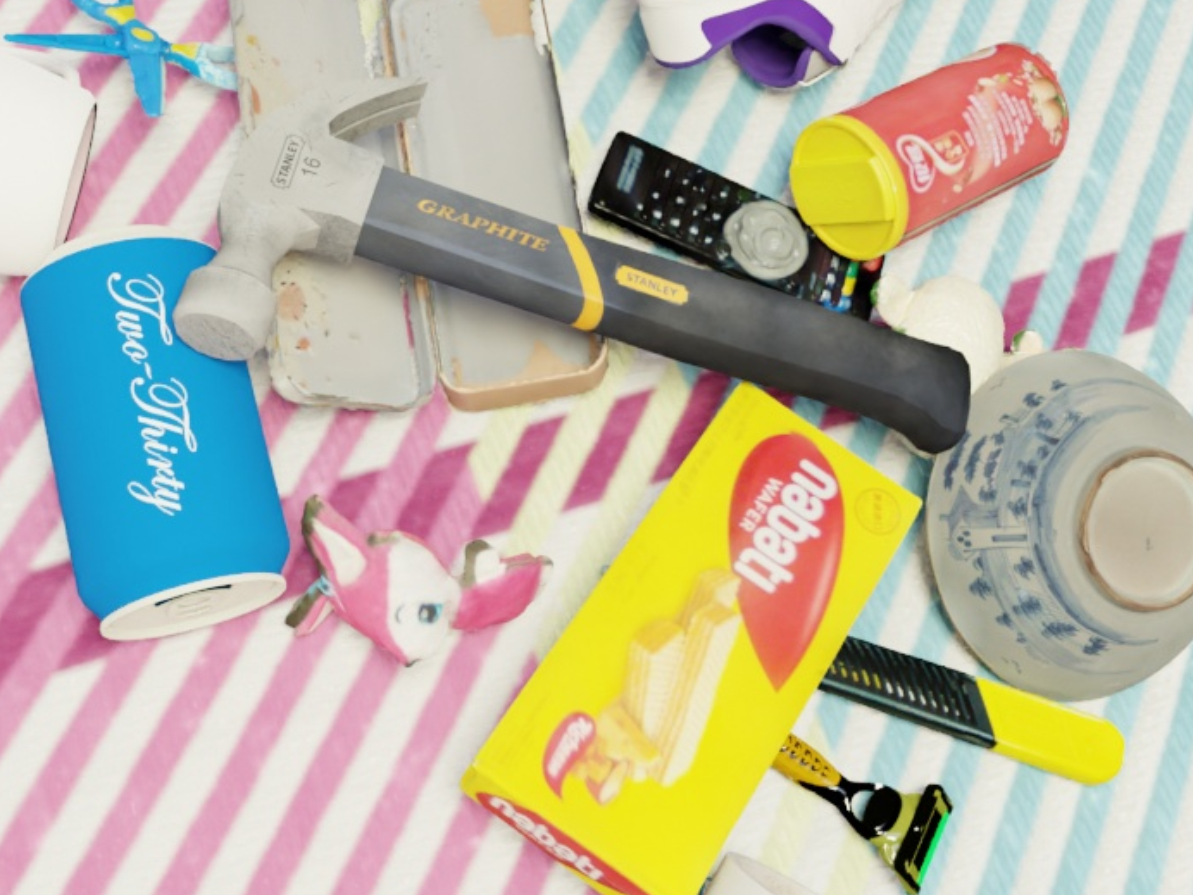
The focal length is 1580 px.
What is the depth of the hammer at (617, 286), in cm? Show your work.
Opposite edges: (186, 281), (969, 387)
Real size parallel to the image plane ≈ 31.7 cm
Apparent size = √((969 − 186)² + (387 − 281)²) = 790 px
Distance = focal length × real size ÷ apparent size = 1580 × 31.7 ÷ 790 = 63.4 cm
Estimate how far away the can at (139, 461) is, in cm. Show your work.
Opposite edges: (107, 236), (201, 628)
Real size parallel to the image plane ≈ 15.6 cm
Apparent size = √((201 − 107)² + (628 − 236)²) = 403 px
Distance = focal length × real size ÷ apparent size = 1580 × 15.6 ÷ 403 = 61.2 cm
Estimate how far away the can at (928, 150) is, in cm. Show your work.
Opposite edges: (798, 212), (1064, 97)
Real size parallel to the image plane ≈ 13.4 cm
Apparent size = √((1064 − 798)² + (212 − 97)²) = 290 px
Distance = focal length × real size ÷ apparent size = 1580 × 13.4 ÷ 290 = 73.0 cm
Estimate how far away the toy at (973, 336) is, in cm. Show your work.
Opposite edges: (886, 274), (1006, 366)
Real size parallel to the image plane ≈ 6.8 cm
Apparent size = √((1006 − 886)² + (366 − 274)²) = 151 px
Distance = focal length × real size ÷ apparent size = 1580 × 6.8 ÷ 151 = 71.2 cm
